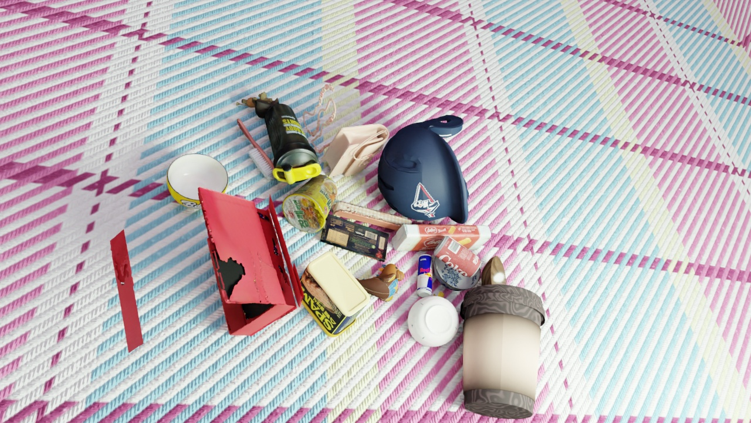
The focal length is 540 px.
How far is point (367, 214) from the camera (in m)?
1.190
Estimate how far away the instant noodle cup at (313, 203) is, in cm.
116.4
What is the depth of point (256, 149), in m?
1.197
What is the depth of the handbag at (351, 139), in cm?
123.5
